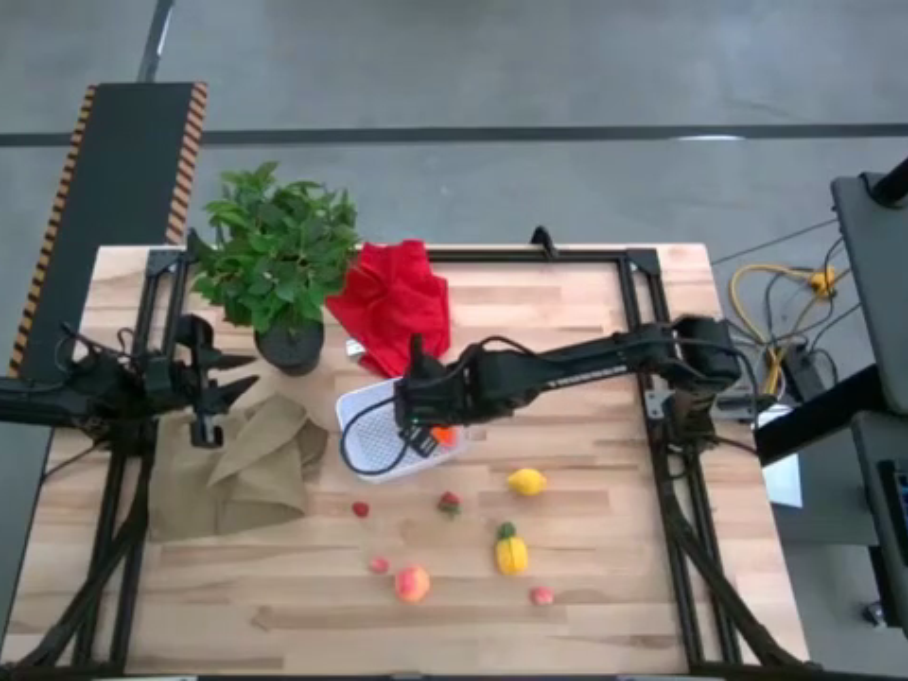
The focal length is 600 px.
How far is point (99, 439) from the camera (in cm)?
92.3
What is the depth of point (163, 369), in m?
0.768
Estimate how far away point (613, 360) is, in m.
0.678
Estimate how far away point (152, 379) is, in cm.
76.3
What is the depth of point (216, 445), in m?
0.807
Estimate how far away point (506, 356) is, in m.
0.730
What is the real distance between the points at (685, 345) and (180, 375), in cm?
64.2
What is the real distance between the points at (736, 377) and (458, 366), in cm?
31.9
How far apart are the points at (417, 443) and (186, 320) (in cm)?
36.8
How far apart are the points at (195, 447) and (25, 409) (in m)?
0.268
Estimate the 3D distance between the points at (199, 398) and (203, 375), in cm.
3.9
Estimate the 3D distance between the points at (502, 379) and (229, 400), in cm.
37.5
